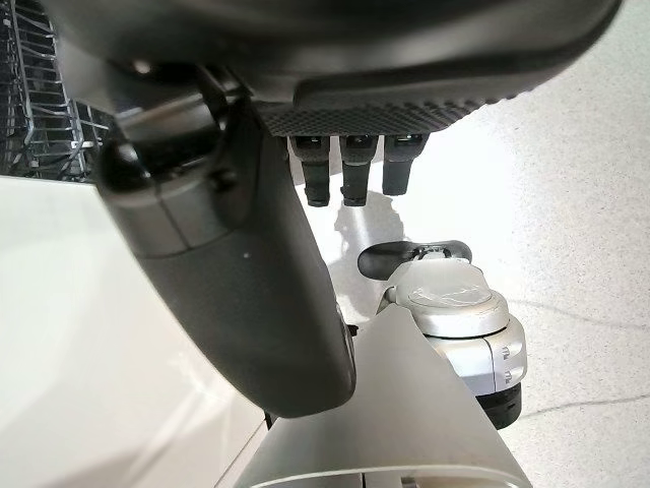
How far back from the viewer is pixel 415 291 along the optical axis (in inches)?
10.14

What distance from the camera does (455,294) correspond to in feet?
0.794

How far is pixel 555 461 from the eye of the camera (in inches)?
24.40

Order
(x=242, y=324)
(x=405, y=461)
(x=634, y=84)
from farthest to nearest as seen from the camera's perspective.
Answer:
(x=634, y=84)
(x=405, y=461)
(x=242, y=324)

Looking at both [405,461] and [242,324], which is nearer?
[242,324]

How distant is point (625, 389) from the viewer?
0.583 meters

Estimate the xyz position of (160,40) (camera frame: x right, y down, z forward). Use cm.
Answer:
(-2.3, -3.0, 4.4)

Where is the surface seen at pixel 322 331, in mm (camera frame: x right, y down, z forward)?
(0, 18, 72)

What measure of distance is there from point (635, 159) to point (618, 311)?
10.96 inches

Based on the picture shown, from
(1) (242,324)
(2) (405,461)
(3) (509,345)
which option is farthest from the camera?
(3) (509,345)

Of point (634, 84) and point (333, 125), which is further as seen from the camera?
point (634, 84)

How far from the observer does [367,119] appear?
3.06 inches

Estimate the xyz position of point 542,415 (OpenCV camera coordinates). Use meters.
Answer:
(0.438, 0.325, 0.617)

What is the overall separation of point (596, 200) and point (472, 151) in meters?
0.237

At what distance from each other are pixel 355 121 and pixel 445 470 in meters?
0.099

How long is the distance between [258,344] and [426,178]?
608mm

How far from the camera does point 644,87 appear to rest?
53.9 centimetres

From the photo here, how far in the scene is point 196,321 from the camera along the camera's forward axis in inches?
2.38

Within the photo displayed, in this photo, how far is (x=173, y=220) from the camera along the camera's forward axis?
0.162 ft

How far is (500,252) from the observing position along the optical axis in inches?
23.55

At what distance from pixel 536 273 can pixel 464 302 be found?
0.469m

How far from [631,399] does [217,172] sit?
0.858 m

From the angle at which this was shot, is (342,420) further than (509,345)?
No
